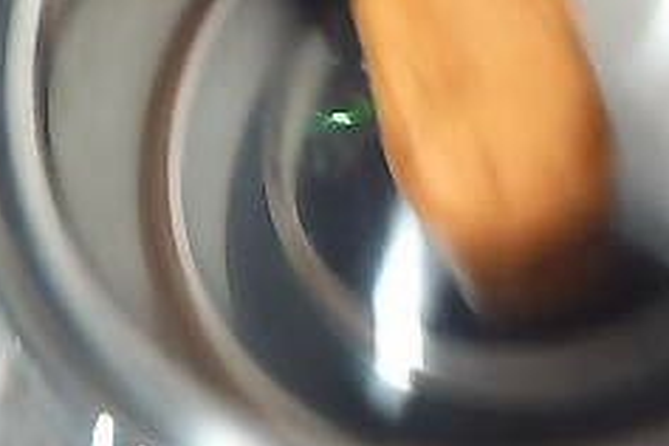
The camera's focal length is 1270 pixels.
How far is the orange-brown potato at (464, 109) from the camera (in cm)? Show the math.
Physical span ~ 5.0 cm
Edges: (379, 134), (593, 73)
Span in pixels = sqrt((593 - 379)**2 + (134 - 73)**2) = 223 px
Distance from the camera = focal length * physical span / span in pixels = 1270 * 5.0 / 223 = 28.5 cm
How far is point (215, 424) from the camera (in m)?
0.25
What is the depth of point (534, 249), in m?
0.29
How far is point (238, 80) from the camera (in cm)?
34.0
